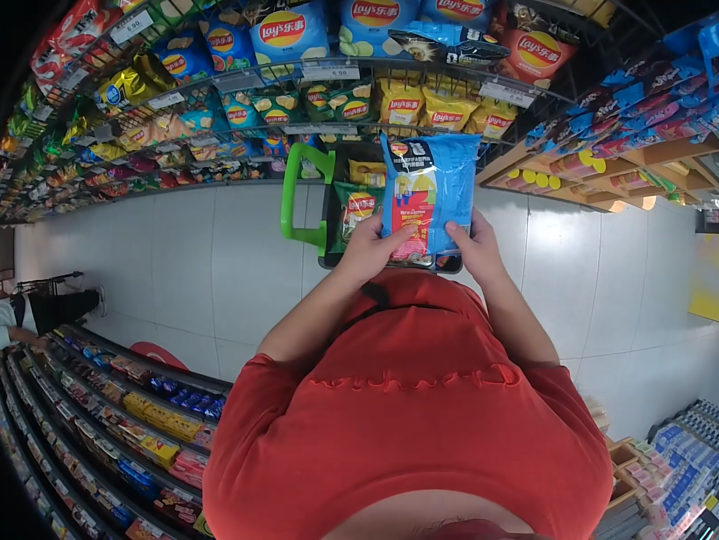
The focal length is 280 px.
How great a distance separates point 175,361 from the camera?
149.6cm

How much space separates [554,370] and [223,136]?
0.981 metres

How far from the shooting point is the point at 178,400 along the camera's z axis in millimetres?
1194

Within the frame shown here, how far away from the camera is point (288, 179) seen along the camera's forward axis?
21.66 inches

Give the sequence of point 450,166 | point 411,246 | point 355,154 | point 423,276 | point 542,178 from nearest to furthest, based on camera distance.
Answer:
point 450,166 < point 411,246 < point 423,276 < point 355,154 < point 542,178

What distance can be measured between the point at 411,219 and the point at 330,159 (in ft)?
1.509

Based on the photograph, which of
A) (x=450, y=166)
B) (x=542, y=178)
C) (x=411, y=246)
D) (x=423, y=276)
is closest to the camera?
(x=450, y=166)

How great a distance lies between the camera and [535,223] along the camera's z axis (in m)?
1.284

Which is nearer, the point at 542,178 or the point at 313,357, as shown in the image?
the point at 313,357

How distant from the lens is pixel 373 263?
1.307 feet

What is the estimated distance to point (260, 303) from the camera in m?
1.467

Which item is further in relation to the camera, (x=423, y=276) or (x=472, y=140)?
(x=423, y=276)

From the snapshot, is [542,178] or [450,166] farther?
[542,178]

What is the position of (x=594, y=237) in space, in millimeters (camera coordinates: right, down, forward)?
(1433, -213, 1233)

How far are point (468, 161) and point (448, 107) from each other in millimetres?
291

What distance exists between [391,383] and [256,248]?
1326 millimetres

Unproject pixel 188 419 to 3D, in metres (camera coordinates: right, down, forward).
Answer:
(-0.942, 0.776, 1.109)

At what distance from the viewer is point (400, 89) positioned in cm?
54.0

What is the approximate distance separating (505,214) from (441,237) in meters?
1.144

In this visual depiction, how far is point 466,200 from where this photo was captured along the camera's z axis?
1.211ft

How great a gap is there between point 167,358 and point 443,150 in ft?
6.739

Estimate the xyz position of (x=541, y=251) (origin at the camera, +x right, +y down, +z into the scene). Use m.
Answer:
(1.006, -0.110, 1.297)

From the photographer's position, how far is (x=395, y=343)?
0.306 meters
